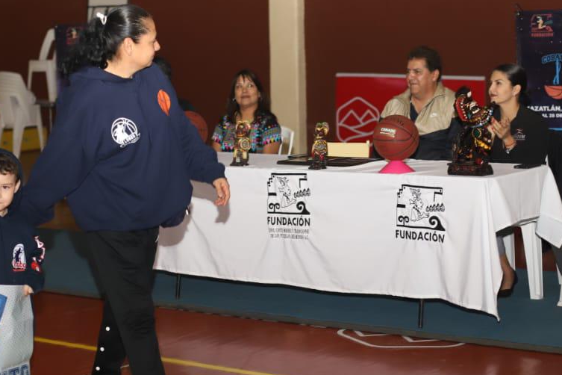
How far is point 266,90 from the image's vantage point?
1337 cm

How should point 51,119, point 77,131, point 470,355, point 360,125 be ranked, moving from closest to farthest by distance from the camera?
point 77,131 < point 470,355 < point 360,125 < point 51,119

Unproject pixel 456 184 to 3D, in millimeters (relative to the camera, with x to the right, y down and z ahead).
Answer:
(859, -16, 5586)

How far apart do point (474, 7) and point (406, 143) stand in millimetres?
5991

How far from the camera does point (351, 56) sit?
12514mm

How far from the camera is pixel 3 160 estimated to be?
394 cm

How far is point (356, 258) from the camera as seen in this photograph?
5945 mm

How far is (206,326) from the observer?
19.9 ft

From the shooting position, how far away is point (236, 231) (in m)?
6.34

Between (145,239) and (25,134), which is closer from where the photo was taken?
(145,239)

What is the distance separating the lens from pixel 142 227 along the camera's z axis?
4198 mm

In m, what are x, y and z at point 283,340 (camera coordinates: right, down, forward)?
(0.01, 0.78, 5.77)

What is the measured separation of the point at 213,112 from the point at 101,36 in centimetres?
962

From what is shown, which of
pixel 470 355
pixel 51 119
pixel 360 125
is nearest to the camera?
pixel 470 355

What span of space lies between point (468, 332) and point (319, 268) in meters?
0.86

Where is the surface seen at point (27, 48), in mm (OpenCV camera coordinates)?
(-3378, -1851, 14949)

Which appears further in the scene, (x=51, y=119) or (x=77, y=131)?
(x=51, y=119)

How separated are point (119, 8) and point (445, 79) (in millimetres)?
7377

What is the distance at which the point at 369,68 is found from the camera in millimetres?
12419

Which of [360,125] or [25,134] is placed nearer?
[360,125]

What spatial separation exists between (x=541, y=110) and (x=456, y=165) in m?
4.41

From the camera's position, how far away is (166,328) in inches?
239

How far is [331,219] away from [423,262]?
1.86 ft
